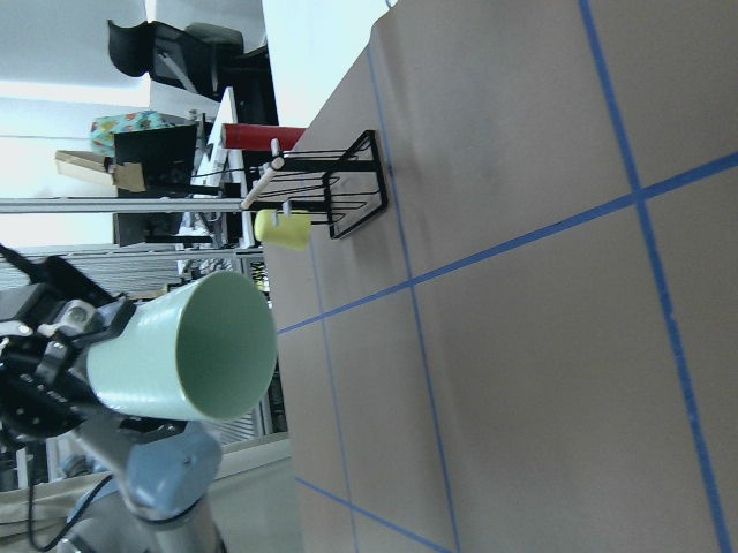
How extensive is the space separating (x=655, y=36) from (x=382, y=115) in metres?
0.511

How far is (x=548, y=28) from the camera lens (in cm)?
54.6

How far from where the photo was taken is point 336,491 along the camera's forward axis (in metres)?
1.210

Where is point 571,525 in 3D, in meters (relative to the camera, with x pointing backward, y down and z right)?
(-0.569, 0.270, 0.216)

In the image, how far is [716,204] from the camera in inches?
15.85

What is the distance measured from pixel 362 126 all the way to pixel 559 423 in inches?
24.43

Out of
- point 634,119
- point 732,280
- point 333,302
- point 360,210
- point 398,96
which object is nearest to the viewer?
point 732,280

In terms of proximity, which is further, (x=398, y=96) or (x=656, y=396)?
(x=398, y=96)

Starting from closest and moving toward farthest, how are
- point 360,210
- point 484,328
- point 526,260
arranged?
point 526,260 < point 484,328 < point 360,210

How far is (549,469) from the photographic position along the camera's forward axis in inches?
23.28

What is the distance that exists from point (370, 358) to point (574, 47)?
2.130ft

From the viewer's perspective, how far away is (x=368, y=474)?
1.058 m

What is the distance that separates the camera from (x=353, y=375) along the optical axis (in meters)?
1.087

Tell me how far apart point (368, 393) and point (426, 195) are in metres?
0.431

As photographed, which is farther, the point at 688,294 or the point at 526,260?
the point at 526,260

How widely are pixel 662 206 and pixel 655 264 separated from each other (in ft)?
0.161

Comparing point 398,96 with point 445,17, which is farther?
point 398,96

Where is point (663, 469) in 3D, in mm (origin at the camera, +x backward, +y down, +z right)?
(-462, 170, 257)

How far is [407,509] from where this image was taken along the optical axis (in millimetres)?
921

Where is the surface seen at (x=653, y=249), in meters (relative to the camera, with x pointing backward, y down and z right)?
(-0.453, -0.021, 0.242)

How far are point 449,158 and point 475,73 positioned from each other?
11.5 centimetres

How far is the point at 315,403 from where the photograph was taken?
4.275ft

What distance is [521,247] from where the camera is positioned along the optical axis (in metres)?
0.607
